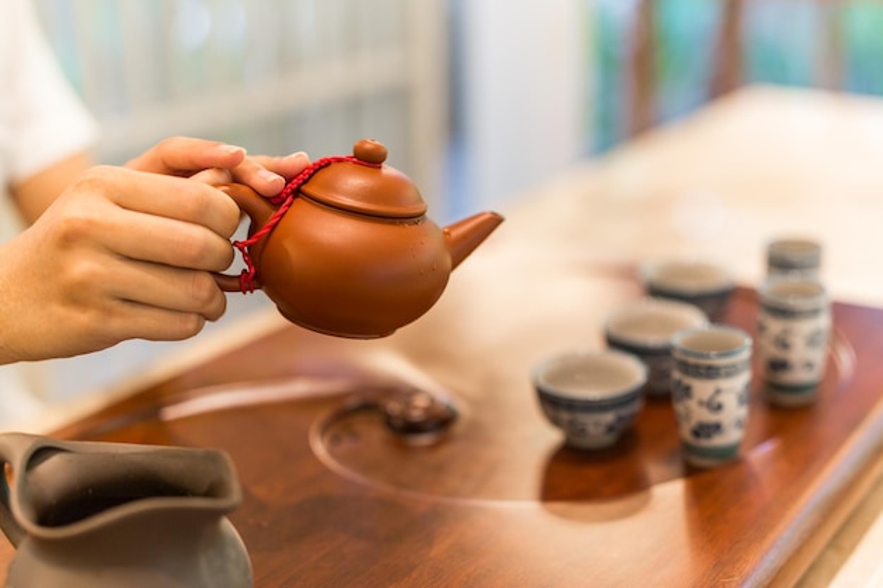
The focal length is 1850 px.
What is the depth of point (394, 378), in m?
1.15
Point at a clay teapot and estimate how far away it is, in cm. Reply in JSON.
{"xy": [351, 247], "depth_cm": 83.4}
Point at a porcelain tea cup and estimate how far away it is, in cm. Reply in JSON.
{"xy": [591, 395], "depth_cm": 101.2}
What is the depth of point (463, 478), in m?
1.00
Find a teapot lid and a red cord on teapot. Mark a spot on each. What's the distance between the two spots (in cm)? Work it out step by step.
Teapot lid: pixel (366, 185), depth ≈ 84.3 cm
Red cord on teapot: pixel (281, 212), depth ≈ 84.0 cm
Offset in the image plane ≈ 4.0 cm
Depth offset = 84.3 − 84.0 = 0.3 cm
Straight-line distance = √(offset in the image plane² + depth offset²) = √(4.0² + 0.3²) = 4.0 cm
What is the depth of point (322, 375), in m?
1.15
